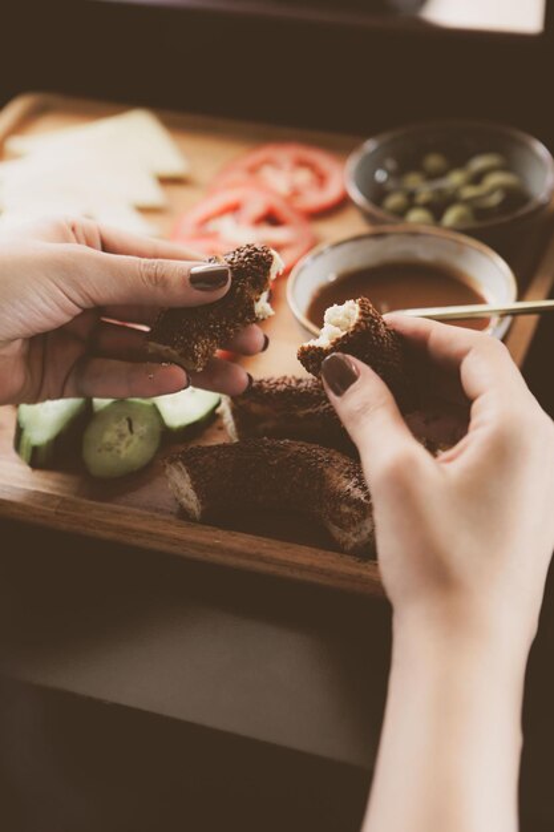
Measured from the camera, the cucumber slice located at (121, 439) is 25.7 in away.
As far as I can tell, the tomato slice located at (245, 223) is 31.8 in from the camera.
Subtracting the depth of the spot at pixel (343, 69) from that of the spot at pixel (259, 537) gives -10.3 in.
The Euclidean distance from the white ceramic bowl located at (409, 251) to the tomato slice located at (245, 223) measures 4.7 in.
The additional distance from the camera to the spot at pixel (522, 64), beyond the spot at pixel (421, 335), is 9.2 in.
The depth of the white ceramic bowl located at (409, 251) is 28.7 in.
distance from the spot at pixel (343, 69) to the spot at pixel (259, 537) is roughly 14.7 in
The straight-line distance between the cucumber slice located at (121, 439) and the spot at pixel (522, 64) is 13.7 in.
